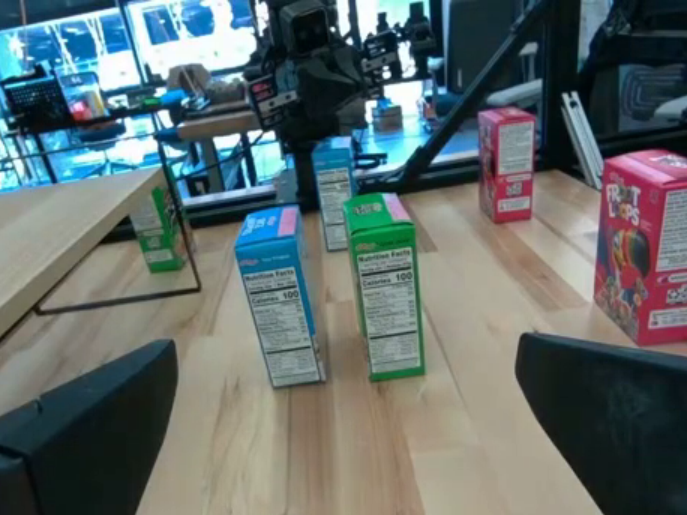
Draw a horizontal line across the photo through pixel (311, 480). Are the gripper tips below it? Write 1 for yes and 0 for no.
0
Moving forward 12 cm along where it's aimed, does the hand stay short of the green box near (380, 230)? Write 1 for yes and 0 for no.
1
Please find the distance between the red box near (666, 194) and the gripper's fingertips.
31.1 cm
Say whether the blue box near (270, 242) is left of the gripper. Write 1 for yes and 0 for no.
1
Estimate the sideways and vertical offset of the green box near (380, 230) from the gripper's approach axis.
right by 4.3 cm and down by 2.7 cm
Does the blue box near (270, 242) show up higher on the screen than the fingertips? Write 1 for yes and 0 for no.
1
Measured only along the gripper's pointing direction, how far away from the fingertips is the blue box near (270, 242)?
22.9 cm
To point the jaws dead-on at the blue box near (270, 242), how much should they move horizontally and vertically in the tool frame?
left by 3.1 cm and down by 3.8 cm
